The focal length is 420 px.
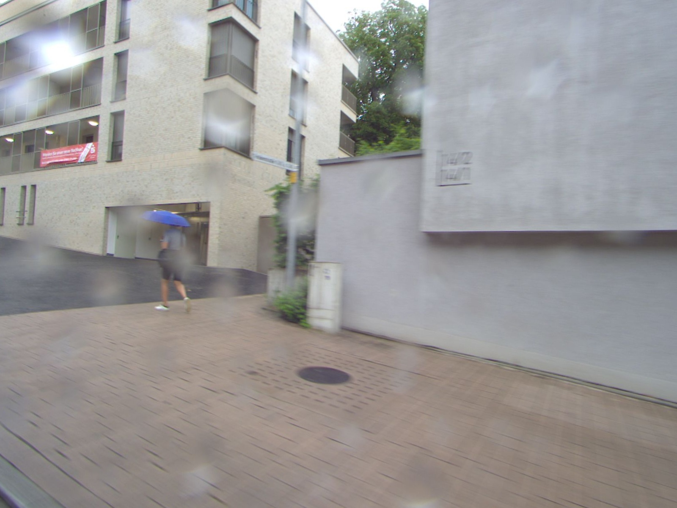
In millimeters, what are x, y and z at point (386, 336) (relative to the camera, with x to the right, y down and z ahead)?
(847, 1391, 7292)

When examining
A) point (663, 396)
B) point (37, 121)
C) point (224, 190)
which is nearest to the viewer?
point (663, 396)

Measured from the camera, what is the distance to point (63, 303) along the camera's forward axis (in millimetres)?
7719

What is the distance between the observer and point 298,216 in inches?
337

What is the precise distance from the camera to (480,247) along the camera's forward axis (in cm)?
672

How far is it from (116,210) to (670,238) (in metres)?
21.9

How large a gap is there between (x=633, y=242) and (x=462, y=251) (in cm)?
228

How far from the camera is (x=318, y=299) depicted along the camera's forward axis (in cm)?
748

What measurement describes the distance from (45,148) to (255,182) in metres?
13.6

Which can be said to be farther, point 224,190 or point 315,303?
point 224,190

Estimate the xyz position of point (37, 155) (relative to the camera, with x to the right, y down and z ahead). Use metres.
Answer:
(-17.04, -5.36, 23.50)

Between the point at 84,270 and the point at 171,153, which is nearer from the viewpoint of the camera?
the point at 84,270

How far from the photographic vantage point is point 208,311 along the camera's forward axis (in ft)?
26.3

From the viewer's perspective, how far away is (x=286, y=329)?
7.22 m

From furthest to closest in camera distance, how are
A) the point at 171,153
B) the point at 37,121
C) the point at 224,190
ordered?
the point at 37,121
the point at 171,153
the point at 224,190

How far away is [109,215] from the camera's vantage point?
808 inches

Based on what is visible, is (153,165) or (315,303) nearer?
(315,303)

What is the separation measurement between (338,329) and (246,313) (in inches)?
74.8

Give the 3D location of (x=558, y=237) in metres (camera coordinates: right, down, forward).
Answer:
(3.23, -0.23, 6.19)

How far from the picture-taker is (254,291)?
12276 millimetres

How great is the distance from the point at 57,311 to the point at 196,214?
17930mm

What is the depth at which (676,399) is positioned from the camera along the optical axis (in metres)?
5.40

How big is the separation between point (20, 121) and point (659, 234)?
99.9 feet
